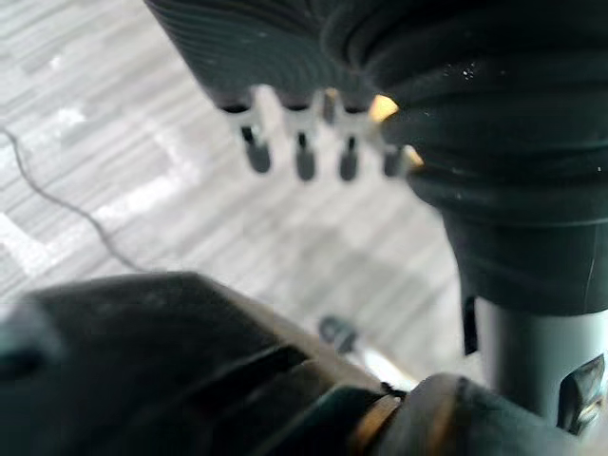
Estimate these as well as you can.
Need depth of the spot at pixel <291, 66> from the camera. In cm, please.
9.3cm
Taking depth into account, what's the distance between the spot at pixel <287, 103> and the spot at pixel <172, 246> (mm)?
540mm
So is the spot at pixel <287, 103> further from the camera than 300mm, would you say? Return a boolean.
false
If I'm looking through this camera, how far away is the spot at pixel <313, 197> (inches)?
25.0in
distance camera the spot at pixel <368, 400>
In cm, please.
7.3cm
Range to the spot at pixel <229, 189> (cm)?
62.9cm
